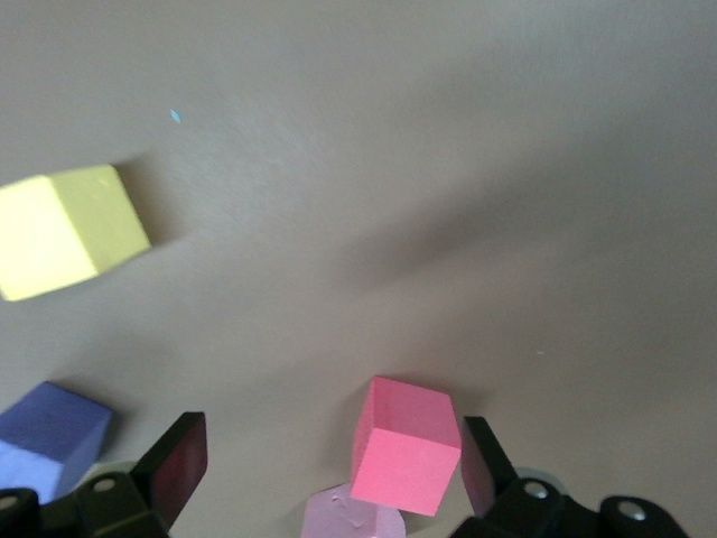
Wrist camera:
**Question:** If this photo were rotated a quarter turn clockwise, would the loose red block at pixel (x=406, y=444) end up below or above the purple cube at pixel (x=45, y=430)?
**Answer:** Below.

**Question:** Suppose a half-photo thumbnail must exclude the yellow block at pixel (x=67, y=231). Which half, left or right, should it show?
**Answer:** Right.

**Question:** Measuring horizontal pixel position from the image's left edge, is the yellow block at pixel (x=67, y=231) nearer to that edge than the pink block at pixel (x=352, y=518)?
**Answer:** Yes.

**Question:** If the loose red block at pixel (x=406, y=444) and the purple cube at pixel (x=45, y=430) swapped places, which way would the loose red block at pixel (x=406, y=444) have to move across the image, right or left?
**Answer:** Left.

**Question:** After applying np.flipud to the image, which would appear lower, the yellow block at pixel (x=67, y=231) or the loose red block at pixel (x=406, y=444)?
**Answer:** The yellow block.

